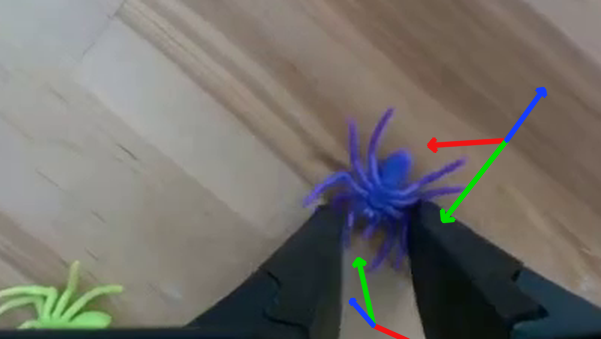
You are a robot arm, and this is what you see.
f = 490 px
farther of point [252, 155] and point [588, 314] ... point [252, 155]
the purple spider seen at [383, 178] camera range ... 10.7 centimetres
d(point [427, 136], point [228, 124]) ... 4.4 centimetres
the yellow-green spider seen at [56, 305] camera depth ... 11.8 centimetres
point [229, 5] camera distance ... 10.4 centimetres
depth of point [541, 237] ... 10.7 centimetres
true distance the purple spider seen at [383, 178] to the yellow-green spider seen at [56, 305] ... 8.1 centimetres
